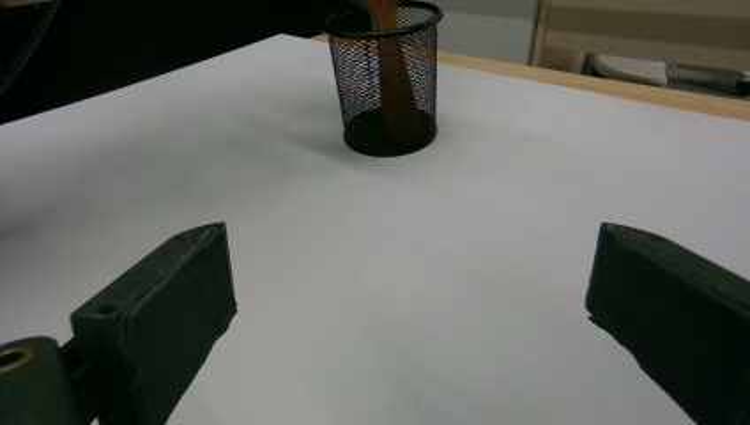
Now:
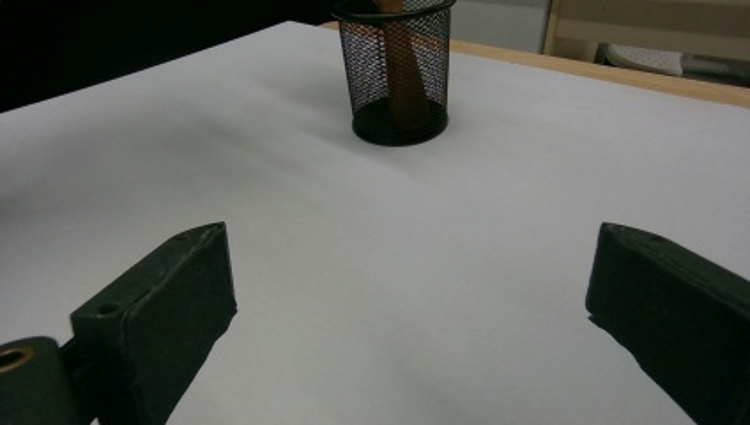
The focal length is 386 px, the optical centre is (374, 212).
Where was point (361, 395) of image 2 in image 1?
[354, 400]
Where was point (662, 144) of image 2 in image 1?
[644, 152]
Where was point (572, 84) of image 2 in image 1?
[557, 94]
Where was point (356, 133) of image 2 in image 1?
[347, 144]
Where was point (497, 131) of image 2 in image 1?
[486, 141]
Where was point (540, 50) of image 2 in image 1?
[528, 61]
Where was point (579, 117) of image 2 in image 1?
[564, 127]
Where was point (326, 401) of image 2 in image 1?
[320, 405]
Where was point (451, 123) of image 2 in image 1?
[440, 133]
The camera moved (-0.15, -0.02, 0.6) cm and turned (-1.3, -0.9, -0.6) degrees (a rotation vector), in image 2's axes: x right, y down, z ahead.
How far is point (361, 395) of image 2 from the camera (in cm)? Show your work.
Match in image 1: (354, 400)
Lens distortion: small
With the camera's turn undone = (354, 400) rotated by (1.3, 0.9, 0.6) degrees = (358, 389)
Parallax in y = 389 − 395 = -6 px, too small to triangulate
Estimated depth ≈ 16.0 cm
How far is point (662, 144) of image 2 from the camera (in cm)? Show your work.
Match in image 1: (644, 152)
Lens distortion: small
With the camera's turn undone = (644, 152) rotated by (1.3, 0.9, 0.6) degrees = (655, 145)
Parallax in x = 655 − 662 = -7 px, too small to triangulate
Estimated depth ≈ 27.8 cm
